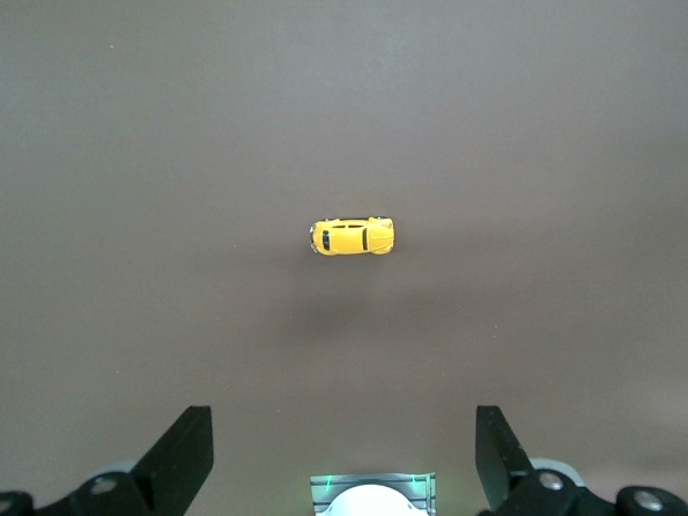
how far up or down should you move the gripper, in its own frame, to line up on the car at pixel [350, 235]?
Jog 1.4 in up.
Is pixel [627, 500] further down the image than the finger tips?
Yes.
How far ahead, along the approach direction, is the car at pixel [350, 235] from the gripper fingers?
The car at pixel [350, 235]: 16.3 in.
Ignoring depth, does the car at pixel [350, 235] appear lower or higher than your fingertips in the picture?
The car at pixel [350, 235] is higher in the picture.
